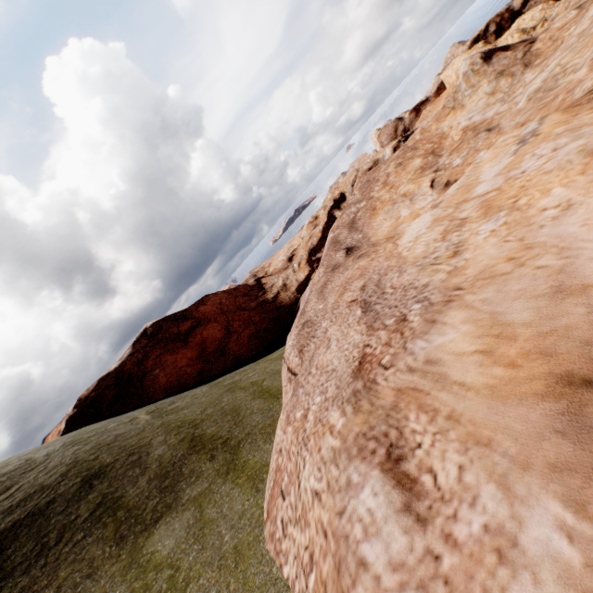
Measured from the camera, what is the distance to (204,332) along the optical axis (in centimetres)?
2675

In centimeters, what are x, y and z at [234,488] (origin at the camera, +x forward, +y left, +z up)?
(883, 183, -572)

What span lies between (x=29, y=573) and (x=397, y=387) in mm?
12110

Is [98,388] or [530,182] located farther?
[98,388]

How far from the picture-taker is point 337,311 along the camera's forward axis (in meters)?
11.9

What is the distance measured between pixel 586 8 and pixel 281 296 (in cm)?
2915

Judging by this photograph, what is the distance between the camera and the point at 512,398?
4.18m

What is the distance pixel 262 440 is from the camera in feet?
33.9

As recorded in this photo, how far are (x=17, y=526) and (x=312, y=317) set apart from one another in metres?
13.0

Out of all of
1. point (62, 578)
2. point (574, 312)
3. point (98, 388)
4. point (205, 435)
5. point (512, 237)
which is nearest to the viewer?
point (574, 312)

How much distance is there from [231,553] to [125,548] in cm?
414

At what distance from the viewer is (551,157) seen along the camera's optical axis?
8.00 meters

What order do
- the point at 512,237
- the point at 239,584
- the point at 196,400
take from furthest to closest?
the point at 196,400 → the point at 512,237 → the point at 239,584

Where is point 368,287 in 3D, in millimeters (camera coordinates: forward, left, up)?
(10945, -2651, 325)

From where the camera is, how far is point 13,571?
891 cm

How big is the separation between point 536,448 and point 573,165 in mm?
7215

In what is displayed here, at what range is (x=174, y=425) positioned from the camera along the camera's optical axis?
534 inches

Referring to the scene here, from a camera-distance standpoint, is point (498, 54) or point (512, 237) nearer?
point (512, 237)

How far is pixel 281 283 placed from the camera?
35969 millimetres

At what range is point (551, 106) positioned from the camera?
11.9 metres

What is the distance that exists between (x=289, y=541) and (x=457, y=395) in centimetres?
431

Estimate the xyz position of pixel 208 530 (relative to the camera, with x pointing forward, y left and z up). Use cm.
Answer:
(785, 232, -620)
